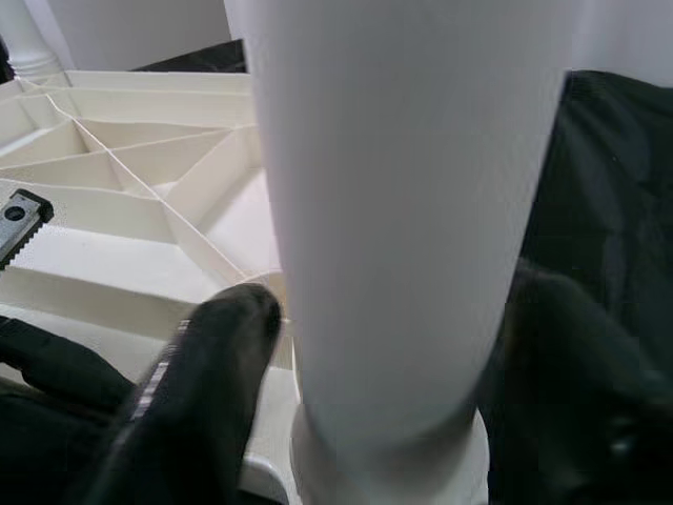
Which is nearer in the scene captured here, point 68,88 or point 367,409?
point 367,409

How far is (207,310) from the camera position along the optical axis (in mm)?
73

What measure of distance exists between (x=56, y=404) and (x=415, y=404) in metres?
0.130

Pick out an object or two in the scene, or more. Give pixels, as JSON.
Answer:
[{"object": "leaning leg", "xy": [400, 209]}]

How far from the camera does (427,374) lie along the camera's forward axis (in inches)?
2.43

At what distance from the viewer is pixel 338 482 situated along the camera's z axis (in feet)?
0.244

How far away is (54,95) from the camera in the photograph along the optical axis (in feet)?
1.377

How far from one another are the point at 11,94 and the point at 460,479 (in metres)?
0.512

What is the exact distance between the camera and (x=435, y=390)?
6.4cm

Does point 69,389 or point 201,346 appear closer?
point 201,346

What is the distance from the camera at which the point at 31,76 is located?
0.407 metres

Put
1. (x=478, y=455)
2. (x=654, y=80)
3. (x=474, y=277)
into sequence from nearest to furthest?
(x=474, y=277)
(x=478, y=455)
(x=654, y=80)

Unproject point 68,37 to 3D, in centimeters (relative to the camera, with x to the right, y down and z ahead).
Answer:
(-39.7, -31.2, 62.5)

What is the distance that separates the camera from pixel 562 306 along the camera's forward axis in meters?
0.068

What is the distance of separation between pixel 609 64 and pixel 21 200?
0.503 meters

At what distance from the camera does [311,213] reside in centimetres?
5.3

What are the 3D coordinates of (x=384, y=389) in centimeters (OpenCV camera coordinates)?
(0.7, 2.1, 6.2)

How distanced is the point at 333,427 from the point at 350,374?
0.014 metres
